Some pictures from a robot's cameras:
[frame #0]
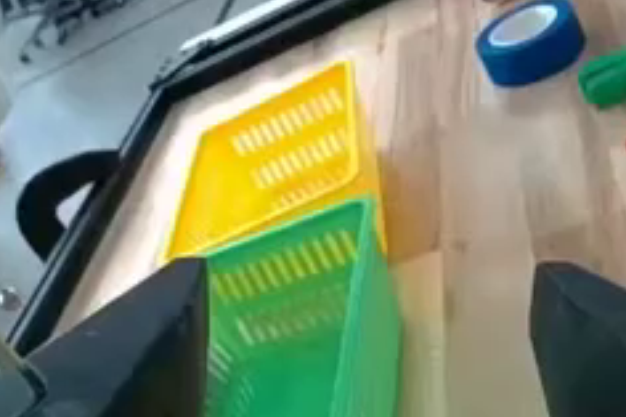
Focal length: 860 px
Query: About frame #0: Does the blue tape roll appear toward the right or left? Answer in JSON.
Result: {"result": "right"}
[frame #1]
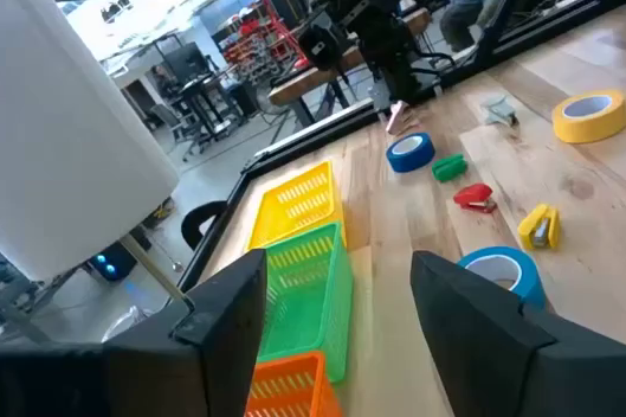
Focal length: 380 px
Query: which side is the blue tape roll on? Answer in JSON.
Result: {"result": "right"}
